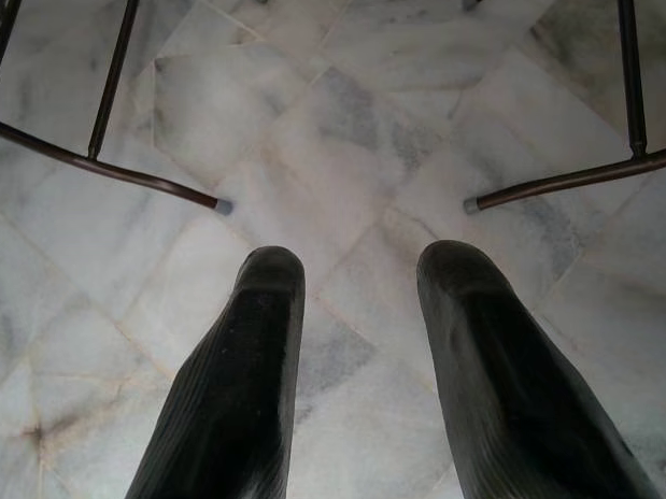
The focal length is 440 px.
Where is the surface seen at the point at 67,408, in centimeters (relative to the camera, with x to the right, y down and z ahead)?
(-45.4, 27.1, 76.5)

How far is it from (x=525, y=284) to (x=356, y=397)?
310 millimetres

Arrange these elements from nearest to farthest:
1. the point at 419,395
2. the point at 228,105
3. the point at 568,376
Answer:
the point at 568,376 < the point at 419,395 < the point at 228,105

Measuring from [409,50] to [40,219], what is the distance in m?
0.787

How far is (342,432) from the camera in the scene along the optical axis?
2.208 ft

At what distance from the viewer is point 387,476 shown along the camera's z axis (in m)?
0.648

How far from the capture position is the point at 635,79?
1.961 ft

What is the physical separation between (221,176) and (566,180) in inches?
22.41

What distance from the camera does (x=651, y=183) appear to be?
70.2cm

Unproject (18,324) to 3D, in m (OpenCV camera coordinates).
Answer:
(-0.579, 0.138, 0.826)

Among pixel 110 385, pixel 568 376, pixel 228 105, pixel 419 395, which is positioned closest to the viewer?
pixel 568 376

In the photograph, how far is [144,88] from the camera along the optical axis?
0.913 metres

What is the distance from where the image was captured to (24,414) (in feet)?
2.545

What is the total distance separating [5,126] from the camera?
65.3cm

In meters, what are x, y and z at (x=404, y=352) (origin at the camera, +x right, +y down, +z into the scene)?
(0.108, 0.158, 0.688)

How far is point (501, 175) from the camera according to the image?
74.4cm

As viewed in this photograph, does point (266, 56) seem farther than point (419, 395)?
Yes

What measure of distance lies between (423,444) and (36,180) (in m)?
0.881

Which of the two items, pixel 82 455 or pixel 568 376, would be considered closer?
pixel 568 376

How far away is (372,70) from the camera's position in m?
0.845

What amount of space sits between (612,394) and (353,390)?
0.367 metres

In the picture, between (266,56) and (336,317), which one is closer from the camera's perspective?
(336,317)

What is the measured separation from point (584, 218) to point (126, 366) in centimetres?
78.8
